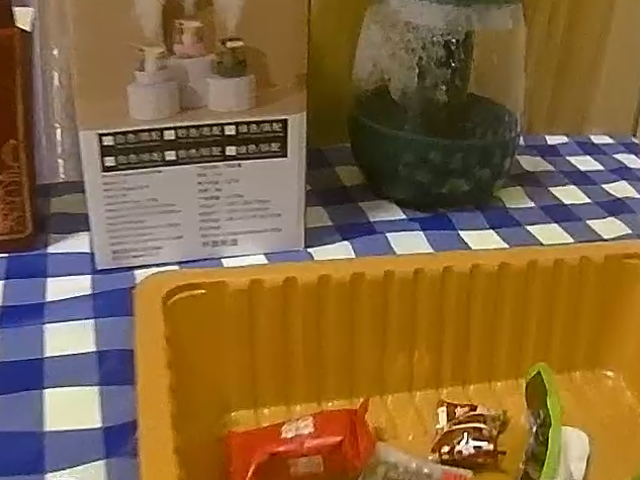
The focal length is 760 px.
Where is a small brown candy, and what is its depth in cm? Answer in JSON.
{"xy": [467, 433], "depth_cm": 32.4}
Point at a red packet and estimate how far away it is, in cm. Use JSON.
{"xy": [295, 448], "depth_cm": 29.5}
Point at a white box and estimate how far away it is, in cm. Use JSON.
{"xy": [192, 102], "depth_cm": 40.5}
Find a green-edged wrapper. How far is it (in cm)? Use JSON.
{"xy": [546, 420], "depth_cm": 30.4}
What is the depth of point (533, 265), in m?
0.357
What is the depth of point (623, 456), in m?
0.334
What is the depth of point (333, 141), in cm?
60.7
